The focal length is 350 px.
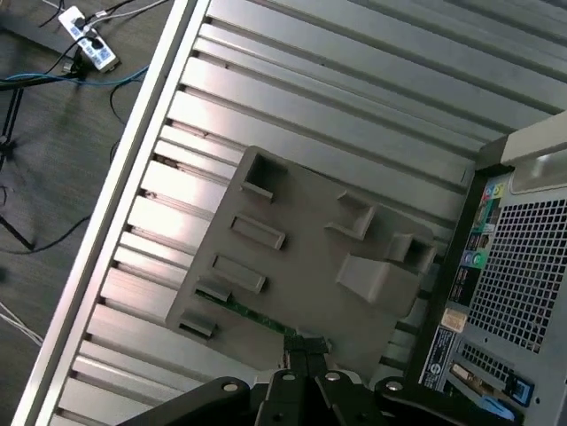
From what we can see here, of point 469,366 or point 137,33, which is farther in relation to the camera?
point 137,33

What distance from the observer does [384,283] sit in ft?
0.738

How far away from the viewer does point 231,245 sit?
357mm

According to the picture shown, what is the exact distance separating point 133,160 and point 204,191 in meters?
0.083

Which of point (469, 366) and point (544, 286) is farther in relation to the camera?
point (469, 366)

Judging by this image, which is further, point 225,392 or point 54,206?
point 54,206

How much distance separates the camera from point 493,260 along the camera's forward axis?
0.308 metres

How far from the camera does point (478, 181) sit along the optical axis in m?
0.357

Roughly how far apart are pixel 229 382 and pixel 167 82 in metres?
0.342

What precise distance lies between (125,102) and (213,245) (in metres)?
1.052

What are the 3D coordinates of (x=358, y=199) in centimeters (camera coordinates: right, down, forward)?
(7.1, -1.8, 32.8)

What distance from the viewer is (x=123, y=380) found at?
14.15 inches

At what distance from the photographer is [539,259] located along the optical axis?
0.258 m

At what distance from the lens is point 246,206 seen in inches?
14.20

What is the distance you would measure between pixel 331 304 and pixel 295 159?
0.511 ft

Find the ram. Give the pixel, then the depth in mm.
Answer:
(252, 315), 345 mm

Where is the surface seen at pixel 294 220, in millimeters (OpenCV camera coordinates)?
(13, 2, 362)

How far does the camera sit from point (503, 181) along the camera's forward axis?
0.330 m
